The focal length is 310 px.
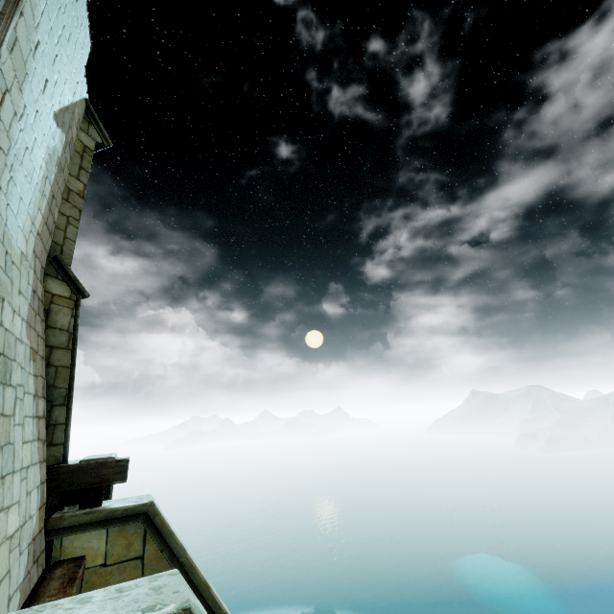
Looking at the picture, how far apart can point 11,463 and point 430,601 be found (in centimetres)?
10716

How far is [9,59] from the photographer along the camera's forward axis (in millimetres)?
3852

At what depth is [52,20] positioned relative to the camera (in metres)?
5.00

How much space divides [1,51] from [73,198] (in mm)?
3812

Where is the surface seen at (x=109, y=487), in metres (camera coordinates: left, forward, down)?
(4.56, 7.11, 4.19)

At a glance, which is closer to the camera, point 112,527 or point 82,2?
point 112,527

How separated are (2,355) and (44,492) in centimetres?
313

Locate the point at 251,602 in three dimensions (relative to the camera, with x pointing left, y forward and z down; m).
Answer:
(13.93, 77.50, 74.71)

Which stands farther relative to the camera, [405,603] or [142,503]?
[405,603]

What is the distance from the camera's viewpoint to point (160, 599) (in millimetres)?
2617

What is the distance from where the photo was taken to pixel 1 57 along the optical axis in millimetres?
3617

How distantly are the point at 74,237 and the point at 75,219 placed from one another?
1.45ft

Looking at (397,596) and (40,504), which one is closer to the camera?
(40,504)

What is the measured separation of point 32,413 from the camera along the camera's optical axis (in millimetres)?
4895

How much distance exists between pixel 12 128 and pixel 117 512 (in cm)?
647

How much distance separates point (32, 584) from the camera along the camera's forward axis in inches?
175

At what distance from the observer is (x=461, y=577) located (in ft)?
246

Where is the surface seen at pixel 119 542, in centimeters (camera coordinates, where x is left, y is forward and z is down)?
(347, 568, 436)

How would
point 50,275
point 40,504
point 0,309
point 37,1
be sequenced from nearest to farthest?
1. point 0,309
2. point 37,1
3. point 40,504
4. point 50,275

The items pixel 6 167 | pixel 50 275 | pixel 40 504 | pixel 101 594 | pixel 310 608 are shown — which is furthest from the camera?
pixel 310 608

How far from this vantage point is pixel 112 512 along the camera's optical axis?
5.70 m

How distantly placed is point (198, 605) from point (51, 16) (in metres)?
8.35

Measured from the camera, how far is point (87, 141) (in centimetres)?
760
